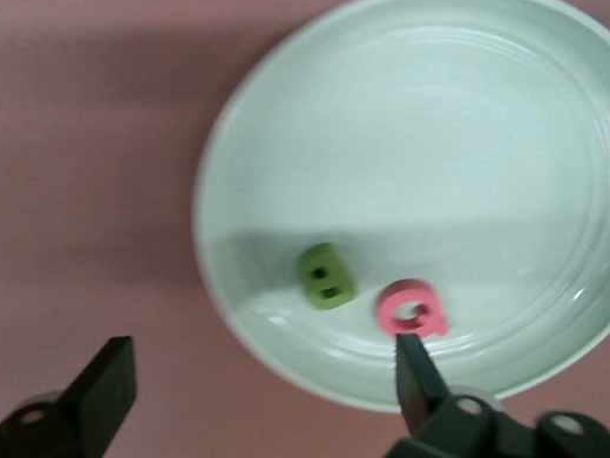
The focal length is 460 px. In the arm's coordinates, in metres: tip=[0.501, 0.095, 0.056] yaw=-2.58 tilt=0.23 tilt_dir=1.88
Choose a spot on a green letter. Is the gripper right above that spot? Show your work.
Green letter: at (326, 275)
Going straight down, the gripper lands at: (277, 261)
Gap right in the picture ≈ 0.023 m
Gap up in the picture ≈ -0.005 m
Picture right, in the arm's axes = (cos(yaw), sin(yaw)) = (cos(-2.58), sin(-2.58)) = (-0.846, -0.533)
Picture up, in the arm's axes = (-sin(yaw), cos(yaw)) = (0.533, -0.846)
Move = gap right × picture right + gap up × picture up = 0.023 × (-0.846, -0.533) + (-0.005) × (0.533, -0.846) = (-0.022, -0.008) m
Target = tip + move = (0.501, 0.095) + (-0.022, -0.008) = (0.479, 0.087) m
Length of the move = √((-0.022)² + (-0.008)²) = 0.023 m
Lined up (within 0.02 m)? 0.023 ≥ 0.02, so no
